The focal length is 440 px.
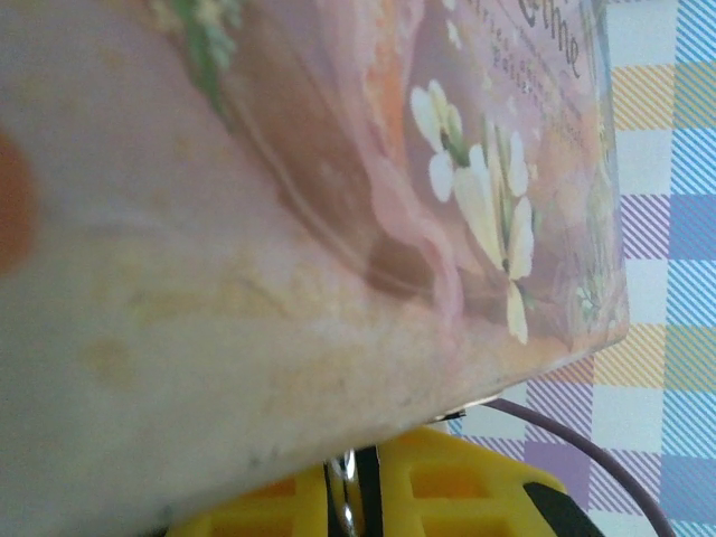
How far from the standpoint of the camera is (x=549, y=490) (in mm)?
60

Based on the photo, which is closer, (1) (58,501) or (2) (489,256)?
(1) (58,501)

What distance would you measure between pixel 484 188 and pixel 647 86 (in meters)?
0.68

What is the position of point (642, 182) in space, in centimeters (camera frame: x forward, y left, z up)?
(59.8, -40.0, 12.0)

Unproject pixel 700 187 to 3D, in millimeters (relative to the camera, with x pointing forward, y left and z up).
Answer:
(584, -469, 111)

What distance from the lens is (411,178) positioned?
0.07m

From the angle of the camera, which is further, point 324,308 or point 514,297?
point 514,297

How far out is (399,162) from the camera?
66 millimetres

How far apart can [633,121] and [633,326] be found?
0.927ft

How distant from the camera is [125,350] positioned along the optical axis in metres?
0.04

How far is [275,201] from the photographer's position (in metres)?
0.05

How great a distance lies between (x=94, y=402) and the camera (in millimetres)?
38

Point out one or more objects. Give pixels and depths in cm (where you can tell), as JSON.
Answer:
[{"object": "shiny shackle", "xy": [349, 509]}, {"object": "tin", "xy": [281, 224], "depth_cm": 5.2}, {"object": "purple cable", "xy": [582, 442]}]

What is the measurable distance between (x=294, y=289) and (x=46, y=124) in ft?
0.10

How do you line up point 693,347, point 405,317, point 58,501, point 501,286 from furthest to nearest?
point 693,347 → point 501,286 → point 405,317 → point 58,501

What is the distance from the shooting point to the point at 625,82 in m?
0.60

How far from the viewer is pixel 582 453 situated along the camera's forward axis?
1.984 ft

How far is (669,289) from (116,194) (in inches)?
28.10
